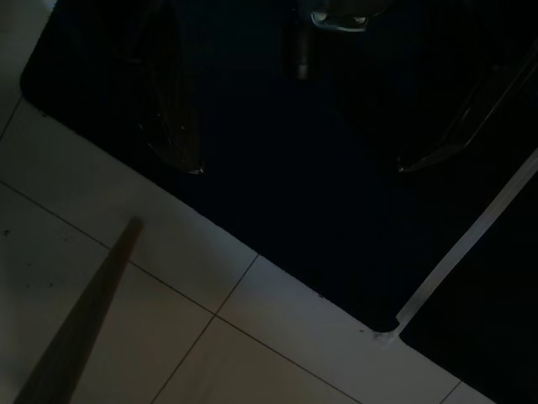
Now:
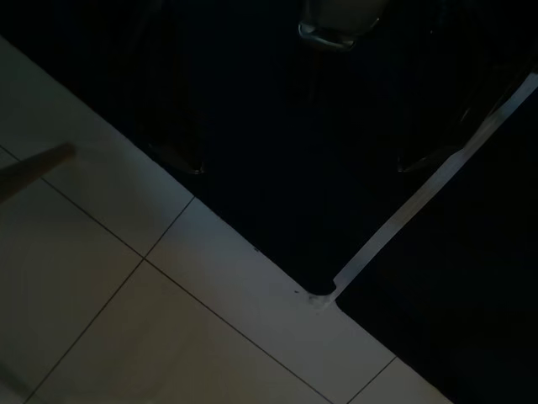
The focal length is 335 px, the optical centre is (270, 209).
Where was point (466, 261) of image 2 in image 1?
[523, 287]
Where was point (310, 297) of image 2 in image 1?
[375, 335]
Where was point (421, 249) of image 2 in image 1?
[479, 280]
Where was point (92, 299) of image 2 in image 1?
[169, 356]
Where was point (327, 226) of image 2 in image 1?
[387, 269]
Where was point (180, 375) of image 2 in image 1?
out of view
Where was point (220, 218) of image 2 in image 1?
[285, 271]
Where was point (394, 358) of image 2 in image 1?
[459, 382]
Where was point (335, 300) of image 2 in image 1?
[399, 335]
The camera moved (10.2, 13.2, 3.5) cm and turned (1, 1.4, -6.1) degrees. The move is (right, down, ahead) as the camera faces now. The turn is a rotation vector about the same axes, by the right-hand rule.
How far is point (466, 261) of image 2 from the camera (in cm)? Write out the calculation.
Match in image 1: (523, 287)
Lens distortion: small
Without the rotation = (523, 287) rotated by (-1, -1.4, 6.1) degrees = (502, 317)
Disparity in y = 317 - 261 = 56 px
Pixels from centre = 317 - 209 = 108 px
Depth = (focal length * move down - pixels from centre * move ahead) / disparity = (335 * 13.2 - 108 * 3.5) / 56 = (4422 - 378) / 56 = 4044 / 56 = 72.2 cm
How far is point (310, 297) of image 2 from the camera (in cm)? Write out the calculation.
Match in image 1: (375, 335)
Lens distortion: small
Without the rotation = (375, 335) rotated by (-1, -1.4, 6.1) degrees = (353, 351)
Disparity in y = 351 - 297 = 54 px
Pixels from centre = 351 - 209 = 142 px
Depth = (focal length * move down - pixels from centre * move ahead) / disparity = (335 * 13.2 - 142 * 3.5) / 54 = (4422 - 497) / 54 = 3925 / 54 = 72.7 cm
